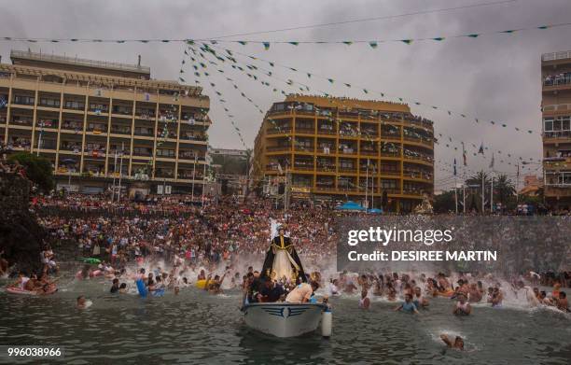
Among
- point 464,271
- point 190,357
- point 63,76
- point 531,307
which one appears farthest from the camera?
point 63,76

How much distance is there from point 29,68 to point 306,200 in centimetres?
4743

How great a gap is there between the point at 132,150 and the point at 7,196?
4950cm

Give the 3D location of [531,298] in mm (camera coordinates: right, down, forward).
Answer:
(12004, 5649, 24500)

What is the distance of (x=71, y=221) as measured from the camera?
1841 inches

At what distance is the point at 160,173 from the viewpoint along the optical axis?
78562mm

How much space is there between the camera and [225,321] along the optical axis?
2017 centimetres

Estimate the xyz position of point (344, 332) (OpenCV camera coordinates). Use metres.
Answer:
(2.19, 5.55, 18.53)

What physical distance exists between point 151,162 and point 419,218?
46542 mm

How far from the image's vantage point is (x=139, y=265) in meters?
38.8

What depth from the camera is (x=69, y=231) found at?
145 feet

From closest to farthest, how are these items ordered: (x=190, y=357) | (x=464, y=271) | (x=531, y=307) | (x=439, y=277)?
(x=190, y=357), (x=531, y=307), (x=439, y=277), (x=464, y=271)

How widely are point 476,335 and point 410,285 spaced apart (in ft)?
21.9

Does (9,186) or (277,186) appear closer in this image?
(9,186)

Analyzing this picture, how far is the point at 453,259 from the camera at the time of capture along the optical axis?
125 feet

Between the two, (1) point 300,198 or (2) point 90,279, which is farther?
(1) point 300,198

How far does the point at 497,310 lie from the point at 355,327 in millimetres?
8995

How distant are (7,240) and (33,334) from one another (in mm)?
16152

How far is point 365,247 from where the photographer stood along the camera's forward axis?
40.8m

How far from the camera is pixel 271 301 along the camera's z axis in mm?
17594

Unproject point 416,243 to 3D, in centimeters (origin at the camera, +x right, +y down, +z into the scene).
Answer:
(1062, 491, 4066)

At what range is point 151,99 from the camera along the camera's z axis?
79000mm

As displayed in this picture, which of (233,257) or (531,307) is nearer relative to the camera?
(531,307)
